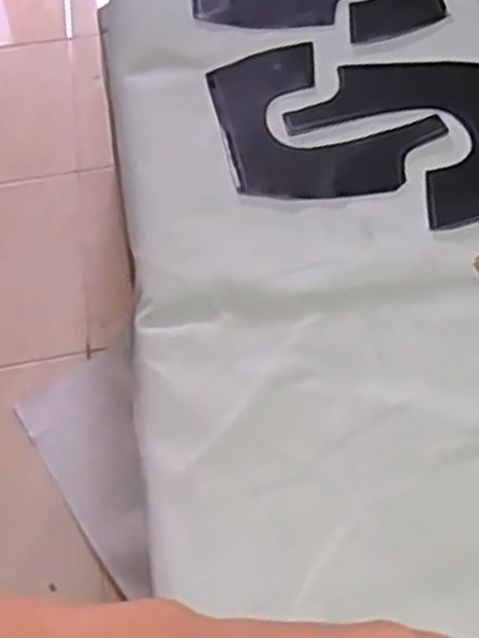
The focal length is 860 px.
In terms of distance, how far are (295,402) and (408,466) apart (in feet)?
0.27

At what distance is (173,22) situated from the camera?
0.77m

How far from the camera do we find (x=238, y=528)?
1.731 ft

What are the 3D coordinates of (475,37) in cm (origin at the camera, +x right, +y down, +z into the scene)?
(20.8, -24.8, 72.2)

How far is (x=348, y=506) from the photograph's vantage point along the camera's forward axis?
0.53 meters

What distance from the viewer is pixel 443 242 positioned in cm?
62.2

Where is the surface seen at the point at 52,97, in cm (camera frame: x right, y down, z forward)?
(-40.6, -48.2, 183.5)

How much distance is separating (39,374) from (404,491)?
3.187 ft

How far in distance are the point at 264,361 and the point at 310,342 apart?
0.112 feet

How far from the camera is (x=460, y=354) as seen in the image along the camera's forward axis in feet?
1.87

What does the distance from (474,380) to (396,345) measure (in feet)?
0.18

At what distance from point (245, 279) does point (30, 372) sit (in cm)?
87.0

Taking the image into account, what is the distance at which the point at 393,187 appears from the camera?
0.66 metres

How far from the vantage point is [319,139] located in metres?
0.69

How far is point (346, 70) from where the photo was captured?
0.72 meters

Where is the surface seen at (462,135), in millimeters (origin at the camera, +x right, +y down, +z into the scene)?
(181, -148, 674)

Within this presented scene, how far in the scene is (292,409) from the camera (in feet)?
1.84

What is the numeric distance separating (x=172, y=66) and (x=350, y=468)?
392 millimetres
